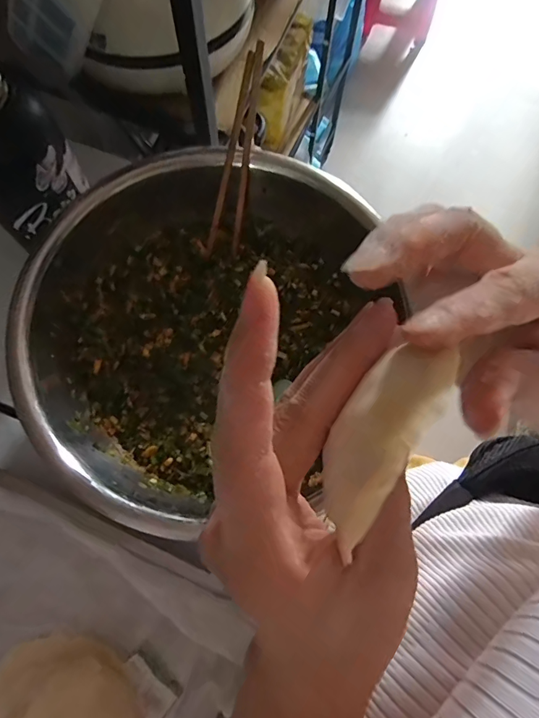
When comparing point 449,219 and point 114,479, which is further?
point 114,479

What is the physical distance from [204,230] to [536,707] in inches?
17.66

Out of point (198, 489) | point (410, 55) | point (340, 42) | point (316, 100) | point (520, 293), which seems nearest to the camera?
point (520, 293)

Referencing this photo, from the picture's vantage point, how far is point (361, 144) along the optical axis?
5.424ft

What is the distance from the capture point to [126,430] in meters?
0.411

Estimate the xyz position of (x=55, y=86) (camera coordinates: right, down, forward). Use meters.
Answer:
(-0.261, -0.334, 0.518)

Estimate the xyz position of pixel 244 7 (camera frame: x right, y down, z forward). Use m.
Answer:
(-0.030, -0.428, 0.515)

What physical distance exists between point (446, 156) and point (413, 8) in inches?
23.08

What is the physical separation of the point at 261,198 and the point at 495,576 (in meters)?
0.395

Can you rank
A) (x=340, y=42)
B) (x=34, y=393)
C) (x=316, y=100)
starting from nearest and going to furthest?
(x=34, y=393)
(x=316, y=100)
(x=340, y=42)

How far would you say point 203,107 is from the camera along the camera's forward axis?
44.6 cm

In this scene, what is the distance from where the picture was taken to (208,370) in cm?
42.7

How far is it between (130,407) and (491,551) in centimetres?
32.7

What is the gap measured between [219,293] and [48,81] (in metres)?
0.348

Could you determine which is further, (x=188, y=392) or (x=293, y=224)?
(x=293, y=224)

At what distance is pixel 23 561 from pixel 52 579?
1.20 inches

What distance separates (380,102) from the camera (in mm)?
1552

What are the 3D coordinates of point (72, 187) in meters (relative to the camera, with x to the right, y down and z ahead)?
(-0.188, -0.164, 0.404)

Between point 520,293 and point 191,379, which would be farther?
point 191,379

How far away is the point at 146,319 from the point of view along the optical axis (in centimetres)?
43.7

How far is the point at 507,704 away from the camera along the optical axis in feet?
0.492

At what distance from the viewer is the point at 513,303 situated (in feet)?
0.442

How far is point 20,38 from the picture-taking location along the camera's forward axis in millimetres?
475
